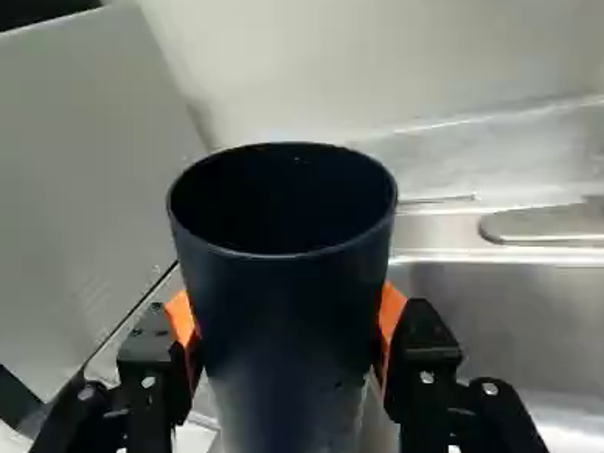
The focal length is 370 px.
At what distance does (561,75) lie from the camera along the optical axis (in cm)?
38.8

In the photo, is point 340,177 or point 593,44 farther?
point 593,44

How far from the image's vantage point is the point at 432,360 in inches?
4.86

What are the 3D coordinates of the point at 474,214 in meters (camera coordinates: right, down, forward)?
(0.193, -0.014, 0.426)

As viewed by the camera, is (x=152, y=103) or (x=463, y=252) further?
(x=152, y=103)

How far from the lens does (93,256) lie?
378 millimetres

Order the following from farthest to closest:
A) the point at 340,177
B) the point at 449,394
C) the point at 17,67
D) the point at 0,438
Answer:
the point at 0,438 > the point at 17,67 > the point at 340,177 > the point at 449,394

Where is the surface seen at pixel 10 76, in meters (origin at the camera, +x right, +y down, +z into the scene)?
(-0.256, -0.132, 0.307)

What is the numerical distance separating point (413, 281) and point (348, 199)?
0.274 metres

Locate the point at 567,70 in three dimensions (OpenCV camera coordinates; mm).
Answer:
(271, -160, 384)

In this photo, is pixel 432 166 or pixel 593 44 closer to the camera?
pixel 593 44

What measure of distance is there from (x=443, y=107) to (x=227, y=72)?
0.293 metres

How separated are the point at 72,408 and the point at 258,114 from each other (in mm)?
484

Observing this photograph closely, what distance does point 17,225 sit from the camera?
314 mm

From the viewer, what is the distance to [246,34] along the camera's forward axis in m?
0.476

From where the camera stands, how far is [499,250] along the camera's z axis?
0.375 meters

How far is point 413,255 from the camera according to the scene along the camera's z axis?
0.406 meters

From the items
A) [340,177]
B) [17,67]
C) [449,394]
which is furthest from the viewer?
[17,67]

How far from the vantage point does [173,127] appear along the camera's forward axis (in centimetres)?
47.4

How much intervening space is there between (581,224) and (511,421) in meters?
0.318

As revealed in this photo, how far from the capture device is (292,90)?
50.0cm

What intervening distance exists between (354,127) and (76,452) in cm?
46.2

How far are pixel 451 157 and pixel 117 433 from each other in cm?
44.0
